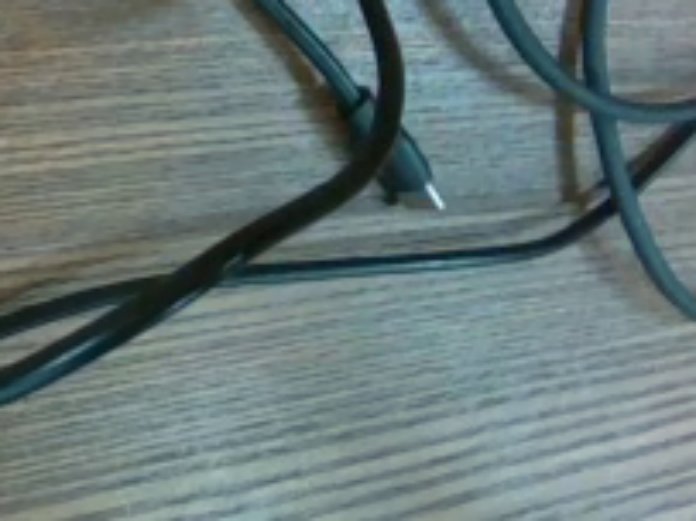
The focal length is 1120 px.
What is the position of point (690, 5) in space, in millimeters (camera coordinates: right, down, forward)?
(67, -52, 246)

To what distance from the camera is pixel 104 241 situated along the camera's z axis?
182 mm

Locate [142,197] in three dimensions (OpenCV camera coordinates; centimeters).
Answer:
(-3.4, -1.0, 18.3)

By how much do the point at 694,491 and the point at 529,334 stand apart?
79mm

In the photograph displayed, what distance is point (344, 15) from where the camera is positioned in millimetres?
196

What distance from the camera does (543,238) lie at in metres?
0.24

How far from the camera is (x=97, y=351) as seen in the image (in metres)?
0.19

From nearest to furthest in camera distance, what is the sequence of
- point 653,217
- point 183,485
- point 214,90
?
point 214,90
point 183,485
point 653,217

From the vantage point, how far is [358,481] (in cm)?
23.4

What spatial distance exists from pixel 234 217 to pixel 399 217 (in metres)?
0.04

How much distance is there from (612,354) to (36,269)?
14.0 cm

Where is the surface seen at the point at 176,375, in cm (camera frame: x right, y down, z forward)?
(-3.1, 2.1, 19.9)

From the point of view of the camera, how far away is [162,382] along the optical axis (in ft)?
0.65

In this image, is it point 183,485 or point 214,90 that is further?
point 183,485

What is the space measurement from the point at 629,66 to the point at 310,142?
7.6 centimetres

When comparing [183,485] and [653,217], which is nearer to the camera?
[183,485]

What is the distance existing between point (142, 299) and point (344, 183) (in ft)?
0.14

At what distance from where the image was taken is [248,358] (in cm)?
20.7

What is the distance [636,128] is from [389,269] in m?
0.07

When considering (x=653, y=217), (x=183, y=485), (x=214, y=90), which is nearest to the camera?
(x=214, y=90)

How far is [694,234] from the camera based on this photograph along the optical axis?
270 mm

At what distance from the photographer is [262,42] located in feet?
0.62
